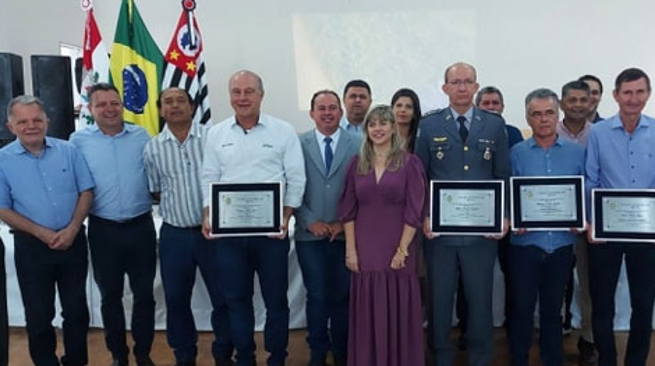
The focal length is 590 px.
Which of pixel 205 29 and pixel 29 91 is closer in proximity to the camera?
pixel 29 91

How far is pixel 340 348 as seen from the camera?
330cm

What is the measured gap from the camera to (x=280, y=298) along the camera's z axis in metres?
3.17

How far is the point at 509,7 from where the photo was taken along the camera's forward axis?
25.4ft

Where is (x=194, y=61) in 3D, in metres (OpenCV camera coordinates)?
(-1.21, -1.11, 5.59)

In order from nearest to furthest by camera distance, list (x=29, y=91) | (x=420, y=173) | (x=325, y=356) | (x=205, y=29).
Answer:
1. (x=420, y=173)
2. (x=325, y=356)
3. (x=29, y=91)
4. (x=205, y=29)

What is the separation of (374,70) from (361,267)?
553 cm

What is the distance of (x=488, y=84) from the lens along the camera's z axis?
7941 mm

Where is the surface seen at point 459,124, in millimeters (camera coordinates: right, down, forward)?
(680, -302, 2987)

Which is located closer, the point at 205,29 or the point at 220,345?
the point at 220,345

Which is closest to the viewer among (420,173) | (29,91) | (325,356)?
(420,173)

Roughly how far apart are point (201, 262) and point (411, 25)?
219 inches

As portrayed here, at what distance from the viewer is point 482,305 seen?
3.02m

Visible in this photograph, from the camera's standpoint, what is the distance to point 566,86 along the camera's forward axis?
3.31m

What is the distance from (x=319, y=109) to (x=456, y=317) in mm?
1907

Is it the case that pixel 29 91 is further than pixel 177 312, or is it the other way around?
pixel 29 91

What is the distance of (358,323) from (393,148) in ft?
3.00

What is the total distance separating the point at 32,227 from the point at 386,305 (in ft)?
5.79

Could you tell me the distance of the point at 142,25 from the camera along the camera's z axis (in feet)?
17.6

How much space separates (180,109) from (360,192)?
108 cm

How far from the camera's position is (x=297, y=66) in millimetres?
8240

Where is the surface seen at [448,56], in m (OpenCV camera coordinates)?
(1.64, -1.72, 7.91)

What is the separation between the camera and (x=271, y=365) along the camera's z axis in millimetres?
3184
